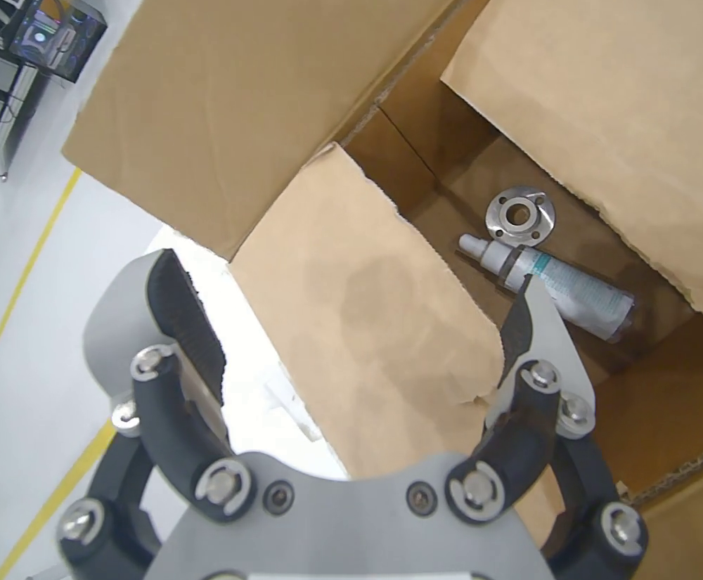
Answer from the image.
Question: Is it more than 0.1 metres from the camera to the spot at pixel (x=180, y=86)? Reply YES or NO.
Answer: YES

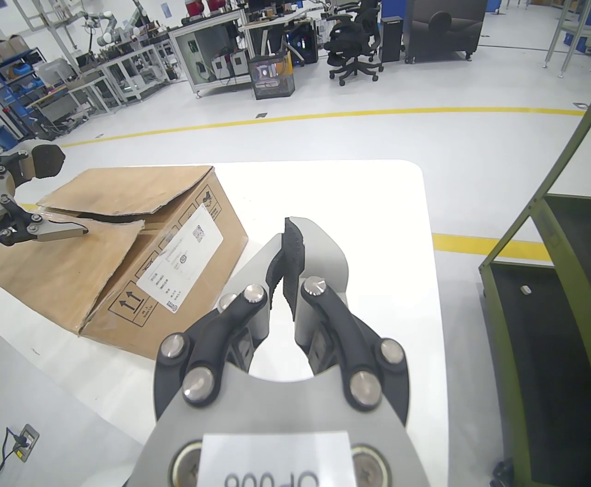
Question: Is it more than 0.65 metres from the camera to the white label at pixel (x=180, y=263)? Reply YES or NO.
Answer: NO

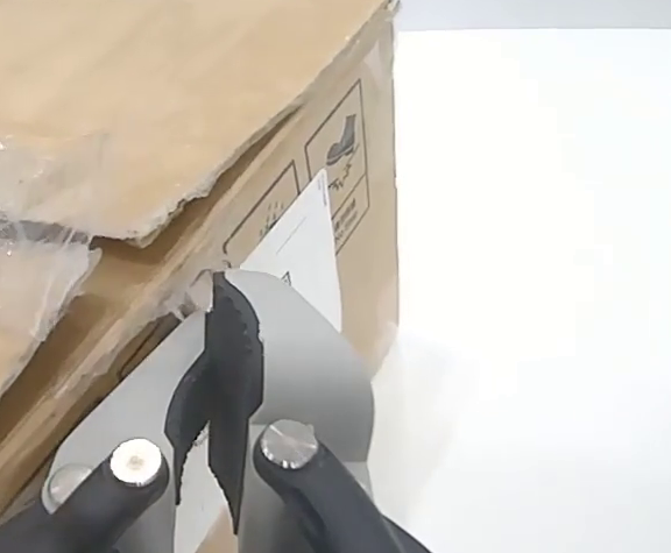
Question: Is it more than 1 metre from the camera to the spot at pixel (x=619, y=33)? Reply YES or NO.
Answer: NO

